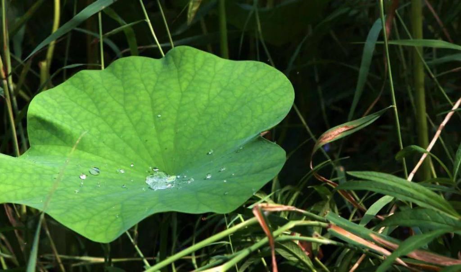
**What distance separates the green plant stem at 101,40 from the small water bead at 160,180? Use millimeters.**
302 mm

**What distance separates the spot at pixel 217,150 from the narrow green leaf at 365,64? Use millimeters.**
267 mm

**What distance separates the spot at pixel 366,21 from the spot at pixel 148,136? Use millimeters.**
705 mm

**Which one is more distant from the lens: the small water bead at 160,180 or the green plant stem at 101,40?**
The green plant stem

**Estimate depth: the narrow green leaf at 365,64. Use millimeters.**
1262 mm

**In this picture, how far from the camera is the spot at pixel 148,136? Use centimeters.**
121.3 cm

